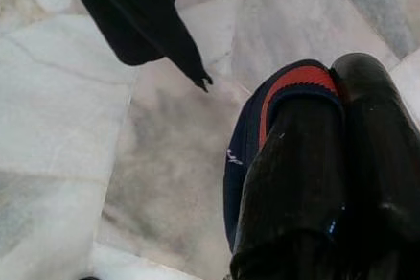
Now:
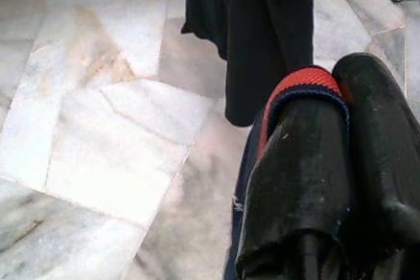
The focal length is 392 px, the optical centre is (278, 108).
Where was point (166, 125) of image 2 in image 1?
[99, 65]
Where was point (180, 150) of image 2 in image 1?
[122, 90]
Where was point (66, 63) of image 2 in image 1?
out of view
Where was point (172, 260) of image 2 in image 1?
[141, 209]
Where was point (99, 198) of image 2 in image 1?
[46, 162]
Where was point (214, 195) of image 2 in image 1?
[170, 133]
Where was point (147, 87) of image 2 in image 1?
[65, 24]
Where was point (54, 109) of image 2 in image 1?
out of view
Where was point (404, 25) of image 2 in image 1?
out of view
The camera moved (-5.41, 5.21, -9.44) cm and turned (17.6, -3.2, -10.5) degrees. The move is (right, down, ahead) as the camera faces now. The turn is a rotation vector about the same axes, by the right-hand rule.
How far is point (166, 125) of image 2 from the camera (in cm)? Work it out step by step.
Match in image 1: (99, 65)
Lens distortion: small
With the camera's turn undone = (99, 65) rotated by (-17.6, 3.2, 10.5) degrees = (124, 156)
Parallax in x = 124 - 166 = -42 px
Pixels from centre = 124 - 278 = -154 px
Depth = (focal length × move right - pixels from centre × move ahead) / parallax = (392 × (-5.41) - (-154) × (-9.44)) / (-42) = (-2120.72 - 1453.76) / (-42) = -3574.48 / (-42) = 85.1 cm
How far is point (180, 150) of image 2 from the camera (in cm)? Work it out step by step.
Match in image 1: (122, 90)
Lens distortion: small
With the camera's turn undone = (122, 90) rotated by (-17.6, 3.2, 10.5) degrees = (138, 184)
Parallax in x = 138 - 180 = -42 px
Pixels from centre = 138 - 278 = -140 px
Depth = (focal length × move right - pixels from centre × move ahead) / parallax = (392 × (-5.41) - (-140) × (-9.44)) / (-42) = (-2120.72 - 1321.6) / (-42) = -3442.32 / (-42) = 82.0 cm
